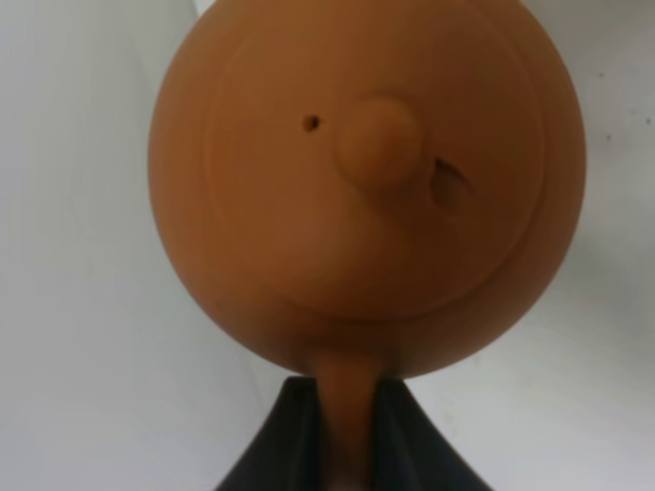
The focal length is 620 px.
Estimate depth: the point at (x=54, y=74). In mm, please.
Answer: ~314mm.
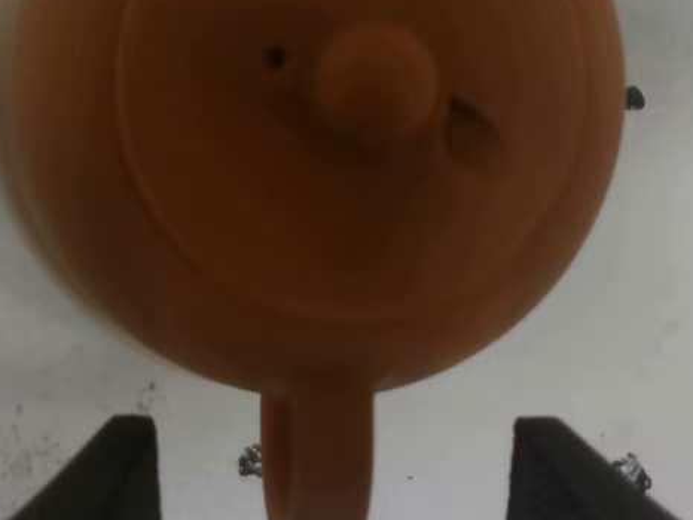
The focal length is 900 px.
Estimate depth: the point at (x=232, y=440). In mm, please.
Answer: ~182mm.
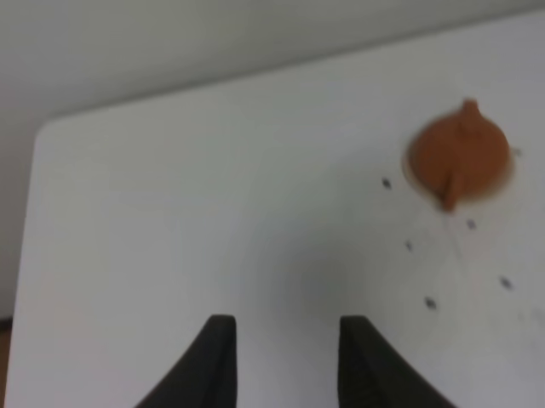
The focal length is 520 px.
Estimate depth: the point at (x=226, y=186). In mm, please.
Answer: ~571mm.
